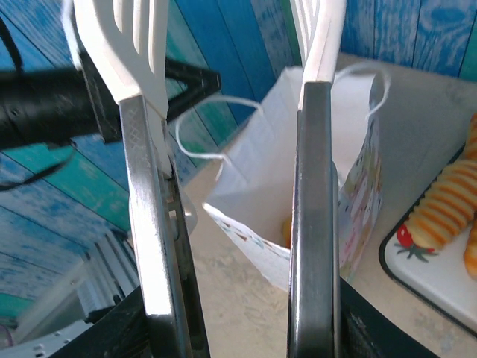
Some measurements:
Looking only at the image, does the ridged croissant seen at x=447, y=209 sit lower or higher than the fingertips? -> Higher.
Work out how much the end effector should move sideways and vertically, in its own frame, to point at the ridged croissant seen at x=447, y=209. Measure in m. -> 0.290 meters right; 0.156 meters down.
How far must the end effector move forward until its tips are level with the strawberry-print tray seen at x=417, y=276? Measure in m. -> Approximately 0.235 meters.
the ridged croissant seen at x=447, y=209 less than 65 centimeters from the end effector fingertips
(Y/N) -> Y.
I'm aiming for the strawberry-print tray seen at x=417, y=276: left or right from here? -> Right.
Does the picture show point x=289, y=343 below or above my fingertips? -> Below.
